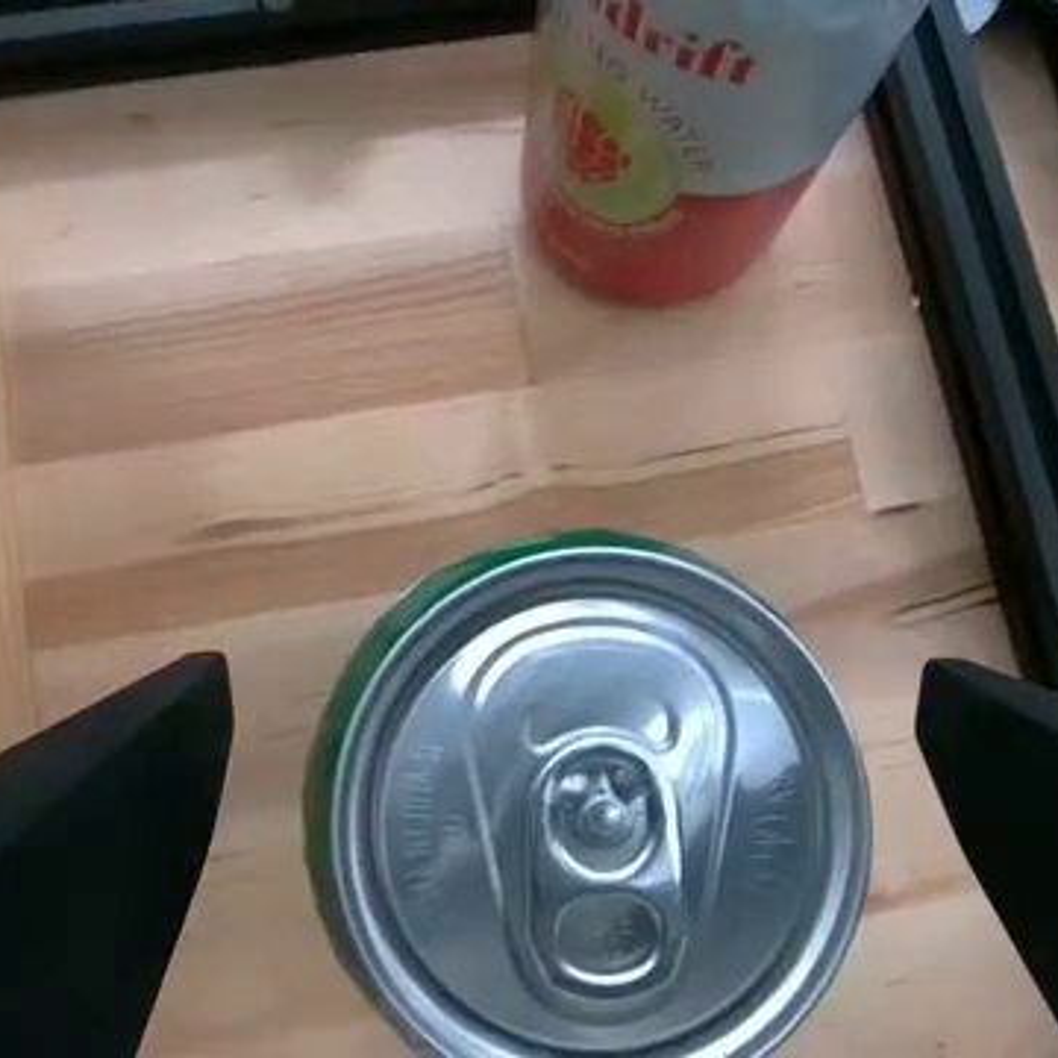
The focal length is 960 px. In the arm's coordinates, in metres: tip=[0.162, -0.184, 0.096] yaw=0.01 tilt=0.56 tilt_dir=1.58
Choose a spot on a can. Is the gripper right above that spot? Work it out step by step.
Can: pixel (586, 803)
Going straight down, the gripper lands at: (602, 688)
Offset right in the picture ≈ -0.003 m
Offset up in the picture ≈ -0.012 m
Picture right, in the arm's axes = (cos(yaw), sin(yaw)) = (cos(0.01), sin(0.01)) = (1.000, 0.010)
Picture up, in the arm's axes = (-sin(yaw), cos(yaw)) = (-0.010, 1.000)
Move = offset right × picture right + offset up × picture up = -0.003 × (1.000, 0.010) + (-0.012) × (-0.010, 1.000) = (-0.003, -0.012) m
Target = tip + move = (0.162, -0.184) + (-0.003, -0.012) = (0.159, -0.196) m
Length of the move = √((-0.003)² + (-0.012)²) = 0.012 m
Lined up (within 0.02 m)? 0.012 < 0.02, so yes
